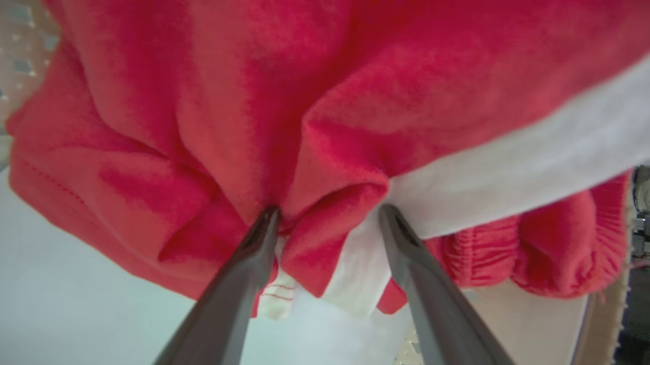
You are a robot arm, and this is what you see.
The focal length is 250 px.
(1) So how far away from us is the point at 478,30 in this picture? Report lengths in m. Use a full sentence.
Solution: Seen from the camera, the point at 478,30 lies at a depth of 0.07 metres.
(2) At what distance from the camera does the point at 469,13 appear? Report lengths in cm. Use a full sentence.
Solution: The point at 469,13 lies at roughly 7 centimetres from the camera.
